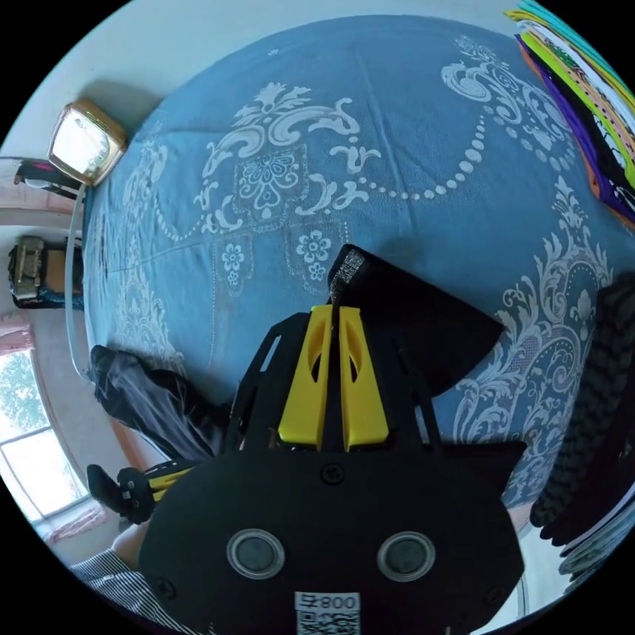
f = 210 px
Depth to the surface at 308,270, please. In centimetres, please. Answer in a sentence.
Answer:
The surface at 308,270 has a depth from the camera of 26.8 centimeters.
Tell me the distance from the viewpoint to the surface at 486,364. In centimetres, please. Answer in a sentence.
Answer:
Judging by eye, the surface at 486,364 is 20.3 centimeters from the camera.
Depth-wise, how much farther is the surface at 284,294 than the surface at 412,222? In centimetres, please. Answer in a sentence.
Answer:
Along the viewing axis, the surface at 284,294 lies beyond the surface at 412,222 by 6.4 centimeters.
Need depth of the surface at 417,173 from the camera. In centimetres, please. Answer in a sentence.
Answer:
The surface at 417,173 appears at a camera distance of 20.7 centimeters.
